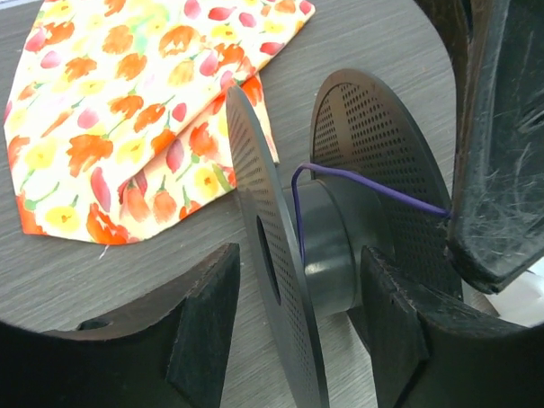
Comparing pixel [530, 96] with pixel [321, 368], the nearer to the camera is pixel [530, 96].
The segment joining pixel [321, 368] and pixel [401, 249] has a length of 0.078m.
From the lens, pixel [514, 156] is about 0.080m away.
The camera sees pixel [400, 226] at a depth of 0.183m.
Of the pair pixel [0, 274] and pixel [532, 231], the one farther out is pixel [0, 274].
distance from pixel [530, 96] to pixel [532, 231] is roughly 0.033m
The z-distance from the camera to pixel [401, 249] is 0.188m.
